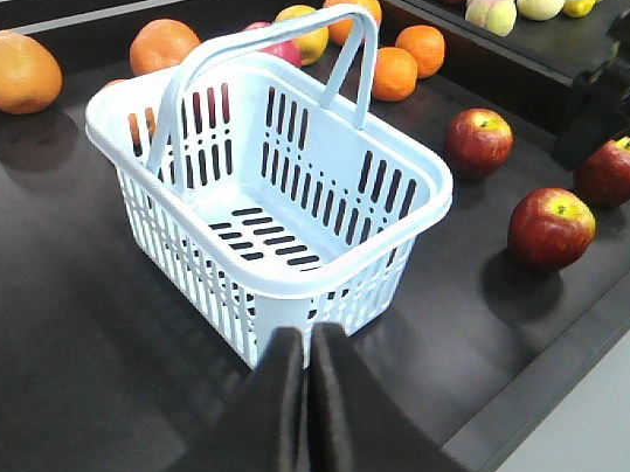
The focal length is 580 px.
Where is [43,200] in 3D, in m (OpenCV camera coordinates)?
(-0.281, -0.037, 0.595)

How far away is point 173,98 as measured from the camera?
0.342 metres

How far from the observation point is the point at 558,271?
1.906 ft

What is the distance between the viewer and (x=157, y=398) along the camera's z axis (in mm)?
442

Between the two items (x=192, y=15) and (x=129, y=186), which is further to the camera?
(x=192, y=15)

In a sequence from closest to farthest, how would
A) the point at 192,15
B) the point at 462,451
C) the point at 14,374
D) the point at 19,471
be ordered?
the point at 462,451, the point at 19,471, the point at 14,374, the point at 192,15

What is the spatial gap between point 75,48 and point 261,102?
34.9 centimetres

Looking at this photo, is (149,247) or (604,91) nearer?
(604,91)

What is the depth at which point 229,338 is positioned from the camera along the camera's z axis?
1.530 ft

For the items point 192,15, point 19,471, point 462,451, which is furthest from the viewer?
point 192,15

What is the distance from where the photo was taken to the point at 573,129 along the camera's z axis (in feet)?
1.416

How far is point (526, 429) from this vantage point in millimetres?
395

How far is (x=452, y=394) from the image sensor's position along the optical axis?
0.470 m

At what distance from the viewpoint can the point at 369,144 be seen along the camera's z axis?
1.588ft

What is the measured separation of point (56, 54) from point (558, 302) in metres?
0.671

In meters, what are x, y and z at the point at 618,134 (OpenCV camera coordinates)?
(0.217, -0.073, 0.415)

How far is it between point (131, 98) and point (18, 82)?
0.792 feet

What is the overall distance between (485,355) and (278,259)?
8.06 inches

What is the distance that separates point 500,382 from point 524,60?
480mm

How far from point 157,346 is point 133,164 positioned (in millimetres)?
156

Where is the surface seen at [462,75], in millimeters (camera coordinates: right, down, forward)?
(216, -235, 840)

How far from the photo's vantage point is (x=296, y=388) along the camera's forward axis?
0.295 feet
